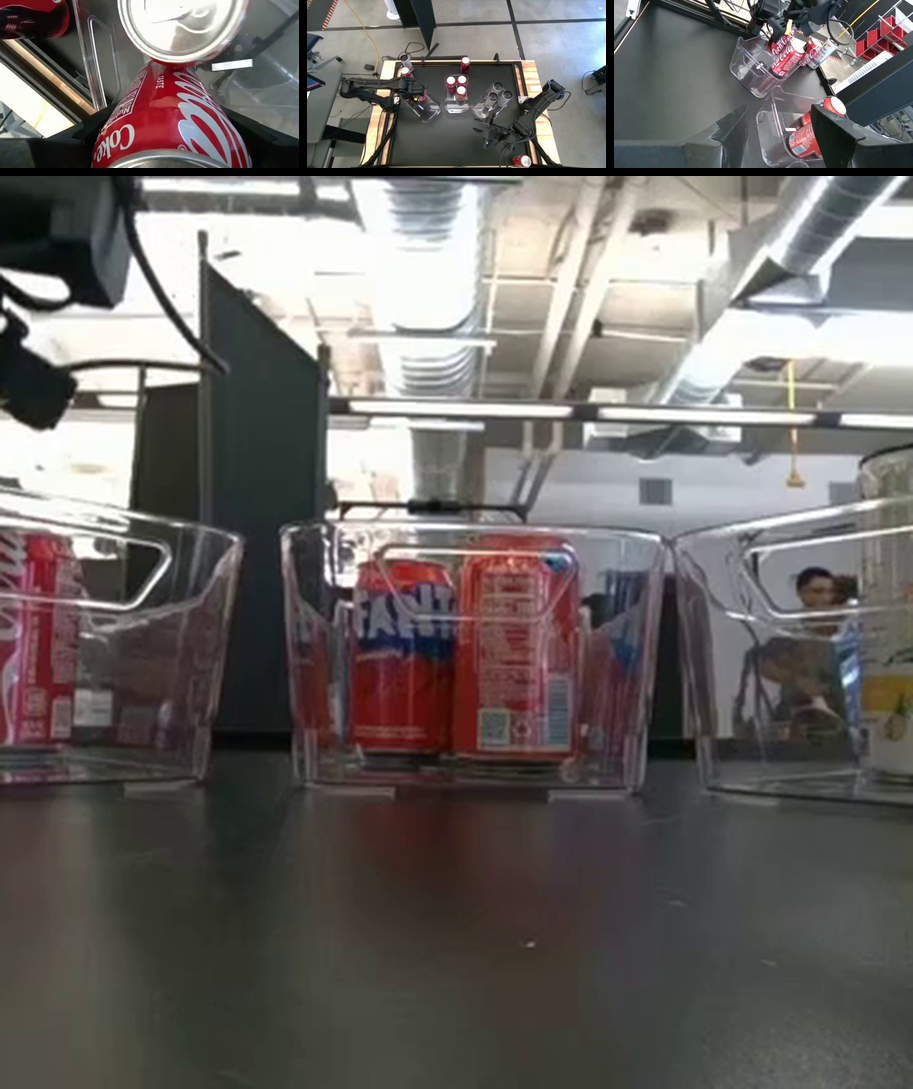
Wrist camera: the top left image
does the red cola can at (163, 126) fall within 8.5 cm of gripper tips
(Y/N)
Y

